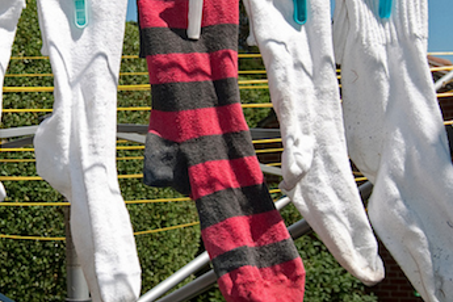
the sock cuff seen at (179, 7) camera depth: 79.9 cm.
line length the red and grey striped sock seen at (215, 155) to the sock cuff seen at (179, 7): 12.4 cm.
